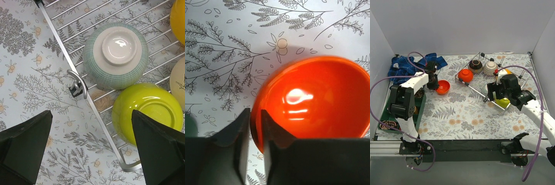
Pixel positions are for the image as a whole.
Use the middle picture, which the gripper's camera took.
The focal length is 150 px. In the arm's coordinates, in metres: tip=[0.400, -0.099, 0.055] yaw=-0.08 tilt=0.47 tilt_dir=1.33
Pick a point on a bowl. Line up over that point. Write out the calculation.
Bowl: pixel (317, 96)
Spot straight below the gripper: (255, 112)
Error right in the image ≈ 0.064 m
Error up in the image ≈ 0.012 m
Image right, in the arm's axes = (cos(yaw), sin(yaw)) = (cos(-0.08), sin(-0.08)) = (0.997, -0.080)
Image up, in the arm's axes = (-sin(yaw), cos(yaw)) = (0.080, 0.997)
Move = error right × image right + error up × image up = 0.064 × (0.997, -0.080) + 0.012 × (0.080, 0.997) = (0.065, 0.007) m
Goal = tip + move = (0.400, -0.099) + (0.065, 0.007) = (0.465, -0.092) m
Length of the move = √(0.065² + 0.007²) = 0.065 m
Lined up to begin with (within 0.02 m)? 0.065 ≥ 0.02, so no
